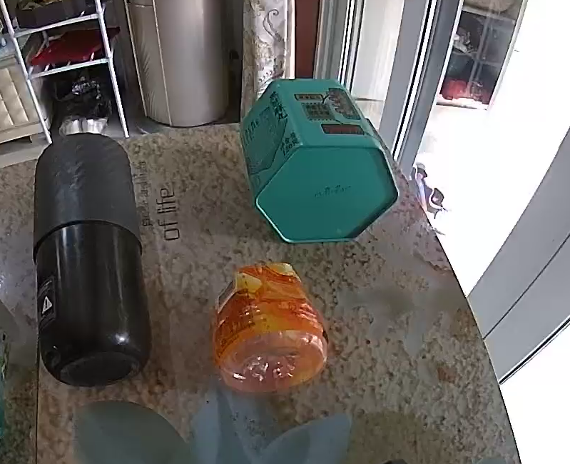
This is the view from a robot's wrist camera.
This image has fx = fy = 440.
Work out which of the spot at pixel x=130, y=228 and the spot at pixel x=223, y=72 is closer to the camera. The spot at pixel x=130, y=228 is closer.
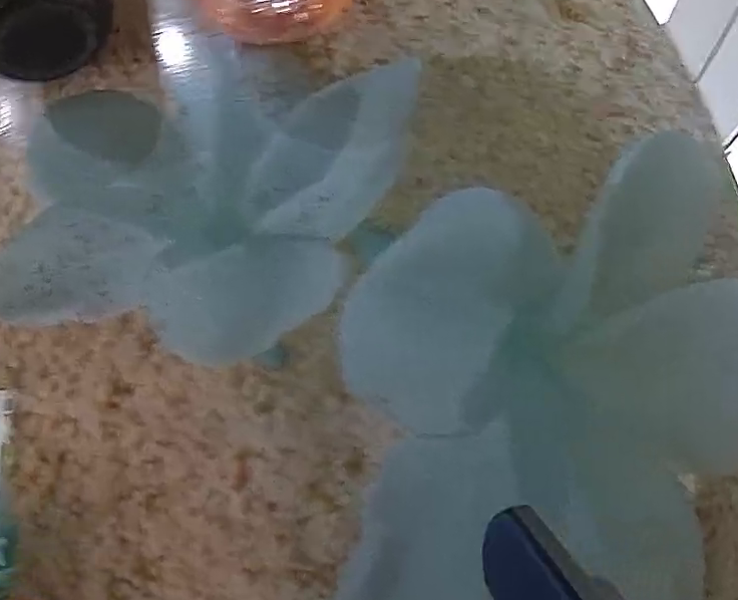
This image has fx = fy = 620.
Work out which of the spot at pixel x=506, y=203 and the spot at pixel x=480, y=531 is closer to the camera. The spot at pixel x=480, y=531 is closer.
